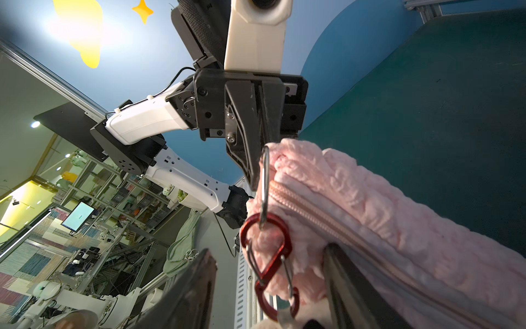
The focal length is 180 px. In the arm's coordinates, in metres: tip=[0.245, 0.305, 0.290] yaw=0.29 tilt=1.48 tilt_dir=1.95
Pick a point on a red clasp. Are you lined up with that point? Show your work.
Red clasp: at (263, 275)
Going straight down, the gripper lands at: (263, 262)
Offset right in the image ≈ 0.002 m
Offset up in the image ≈ -0.008 m
Image right, in the arm's axes = (cos(yaw), sin(yaw)) = (cos(0.29), sin(0.29)) = (0.958, 0.286)
Image up, in the arm's axes = (-sin(yaw), cos(yaw)) = (-0.286, 0.958)
Move = offset right × image right + offset up × image up = 0.002 × (0.958, 0.286) + (-0.008) × (-0.286, 0.958) = (0.004, -0.007) m
New position = tip + move = (0.245, 0.305) + (0.004, -0.007) = (0.249, 0.298) m
Length of the move = √(0.004² + (-0.007)²) = 0.008 m
Lined up (within 0.02 m)? 0.008 < 0.02, so yes
